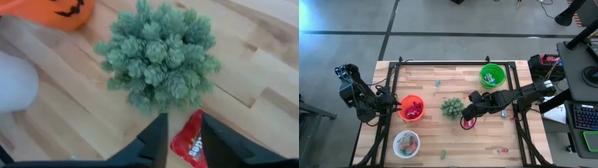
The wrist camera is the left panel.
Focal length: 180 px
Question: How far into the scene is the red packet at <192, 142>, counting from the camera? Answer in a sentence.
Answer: In this image, the depth of the red packet at <192, 142> is roughly 29 centimeters.

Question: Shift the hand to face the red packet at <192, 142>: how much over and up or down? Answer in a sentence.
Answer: Relative to where the gripper currently aims, the red packet at <192, 142> lies 2 centimeters right and 12 centimeters down.

